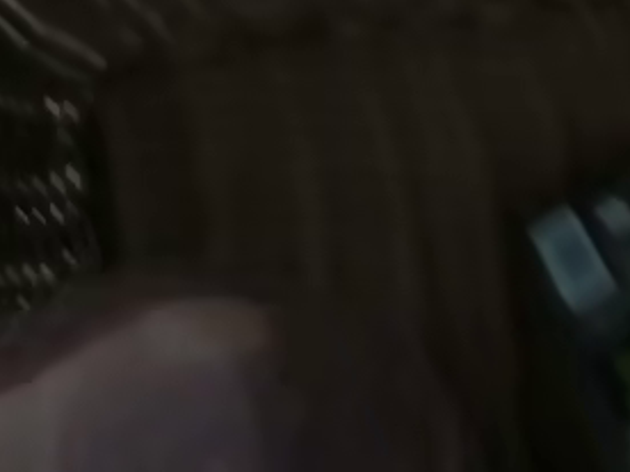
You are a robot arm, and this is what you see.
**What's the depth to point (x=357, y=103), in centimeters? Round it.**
36 cm from the camera.

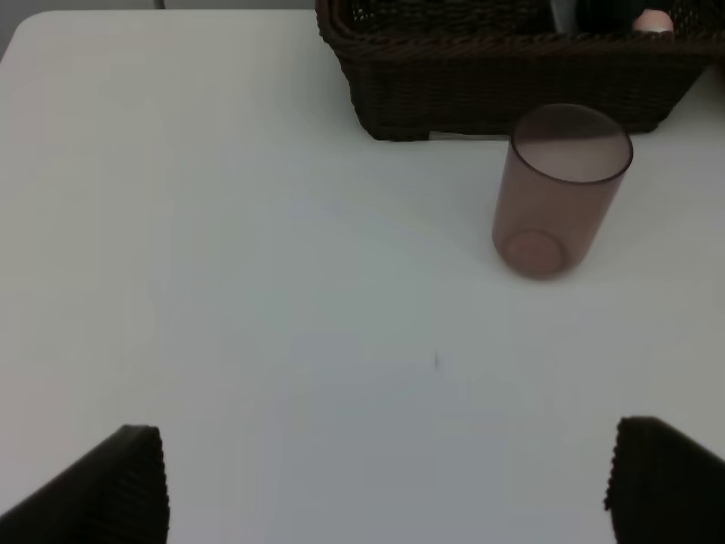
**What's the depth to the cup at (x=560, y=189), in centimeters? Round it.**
37 cm from the camera.

